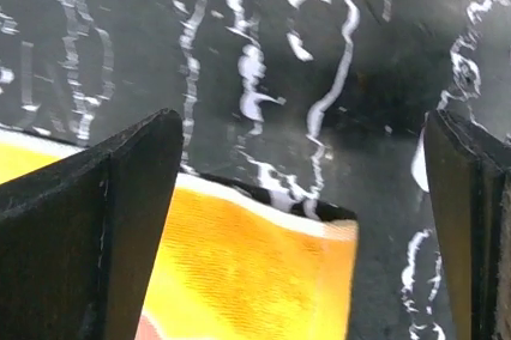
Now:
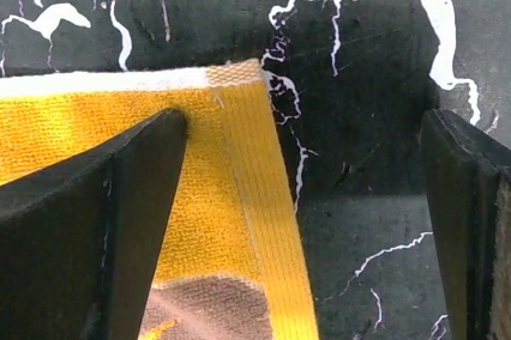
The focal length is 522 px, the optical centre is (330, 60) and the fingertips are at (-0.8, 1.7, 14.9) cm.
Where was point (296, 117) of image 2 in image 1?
[474, 96]
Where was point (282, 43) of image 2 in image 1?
[475, 35]
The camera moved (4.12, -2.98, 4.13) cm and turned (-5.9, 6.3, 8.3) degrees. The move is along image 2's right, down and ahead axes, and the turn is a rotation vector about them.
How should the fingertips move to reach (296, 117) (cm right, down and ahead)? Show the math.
Same point in image 1: (474, 96)
Lens distortion: small
With the camera's turn undone = (474, 96) rotated by (5.9, -6.3, -8.3) degrees = (414, 26)
Shift in x = 414 - 296 = 118 px
Pixels from centre = 414 - 330 = 84 px
Depth = (focal length × move right - pixels from centre × move ahead) / shift = (522 × 4.12 - 84 × 4.13) / 118 = (2150.64 - 346.92) / 118 = 1803.72 / 118 = 15.3 cm
Right of the camera = (x - centre x) × depth / focal length = (296 - 330) × 15.3 / 522 = -1.0 cm
Down from the camera = (y - centre y) × depth / focal length = (117 - 60) × 15.3 / 522 = 1.7 cm
Offset = (right, down, depth) - fingertips = (-1.0, 1.7, 15.3) - (-0.8, 1.7, 14.9) = (-0.2, 0.0, 0.4) cm
Is that point where the fingertips would close? yes
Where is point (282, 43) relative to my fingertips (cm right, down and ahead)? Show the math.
Same point in image 1: (475, 35)
Lens distortion: small
With the camera's turn undone = (475, 35) rotated by (5.9, -6.3, -8.3) degrees = (407, -34)
Shift in x = 407 - 282 = 125 px
Pixels from centre = 407 - 330 = 77 px
Depth = (focal length × move right - pixels from centre × move ahead) / shift = (522 × 4.12 - 77 × 4.13) / 125 = (2150.64 - 318.01) / 125 = 1832.63 / 125 = 14.7 cm
Right of the camera = (x - centre x) × depth / focal length = (282 - 330) × 14.7 / 522 = -1.4 cm
Down from the camera = (y - centre y) × depth / focal length = (43 - 60) × 14.7 / 522 = -0.5 cm
Offset = (right, down, depth) - fingertips = (-1.4, -0.5, 14.7) - (-0.8, 1.7, 14.9) = (-0.6, -2.2, -0.2) cm
Is that point where the fingertips would close? maybe
